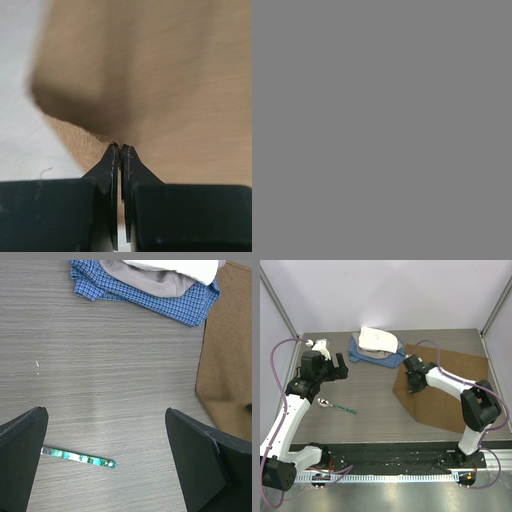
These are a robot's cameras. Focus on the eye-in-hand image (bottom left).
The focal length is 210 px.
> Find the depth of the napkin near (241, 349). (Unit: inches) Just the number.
19.0
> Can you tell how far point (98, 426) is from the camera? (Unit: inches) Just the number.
14.6
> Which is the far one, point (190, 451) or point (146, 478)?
point (146, 478)
